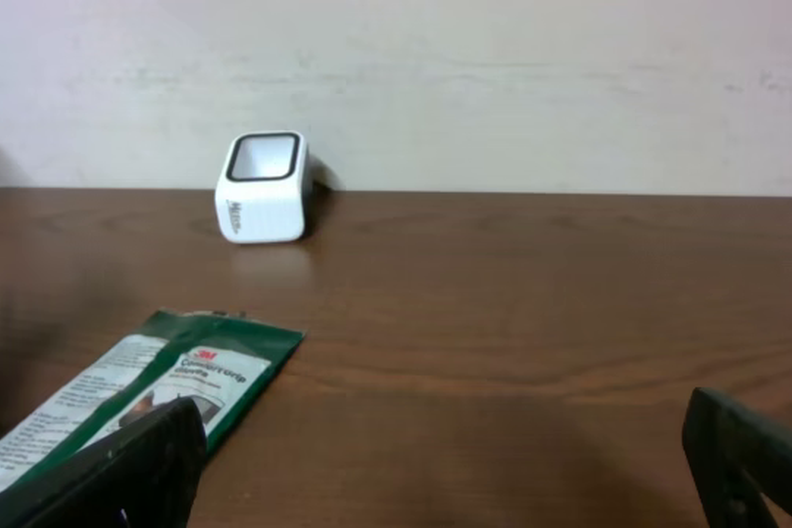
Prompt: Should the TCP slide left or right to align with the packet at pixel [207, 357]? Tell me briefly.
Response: Confirmed: left.

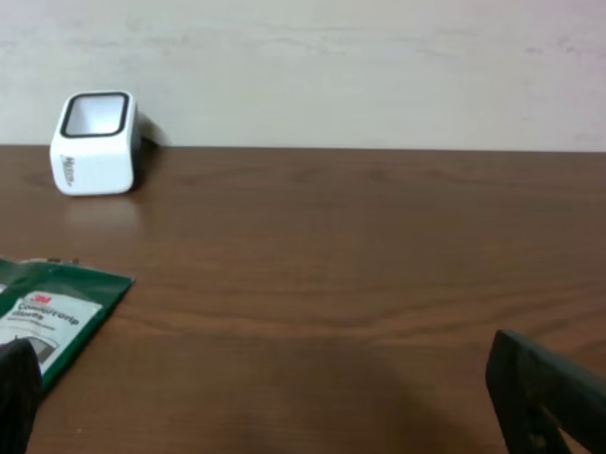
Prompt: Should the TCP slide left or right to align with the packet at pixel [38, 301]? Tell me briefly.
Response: Confirmed: left.

